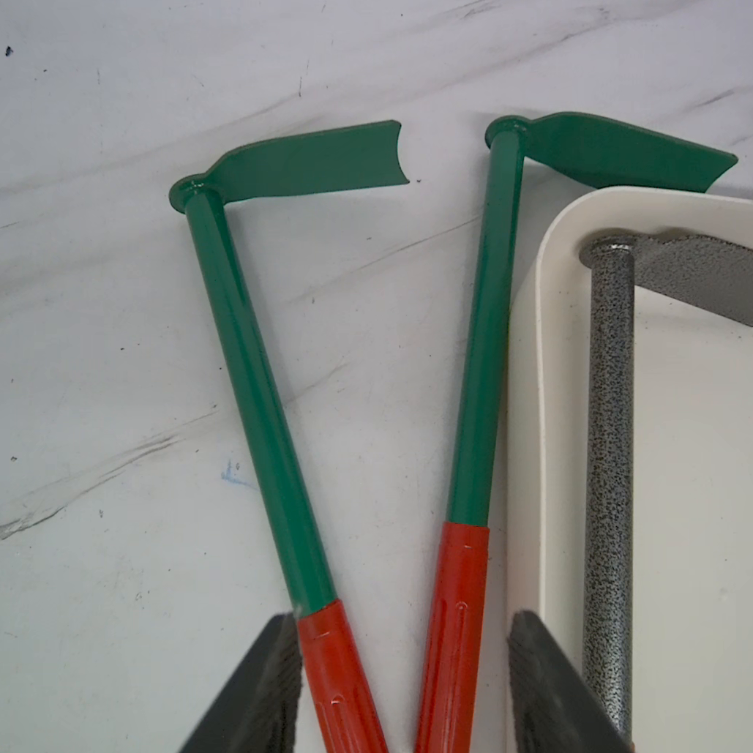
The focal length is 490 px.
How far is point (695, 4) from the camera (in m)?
0.382
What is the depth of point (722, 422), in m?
0.288
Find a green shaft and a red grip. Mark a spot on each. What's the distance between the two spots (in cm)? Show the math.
Green shaft: pixel (241, 342), depth ≈ 26.1 cm
Red grip: pixel (349, 723), depth ≈ 22.0 cm
Offset in the image plane ≈ 17.1 cm
Depth offset = 26.1 − 22.0 = 4.1 cm
Distance = √(offset in the image plane² + depth offset²) = √(17.1² + 4.1²) = 17.6 cm
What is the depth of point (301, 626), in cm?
23.1
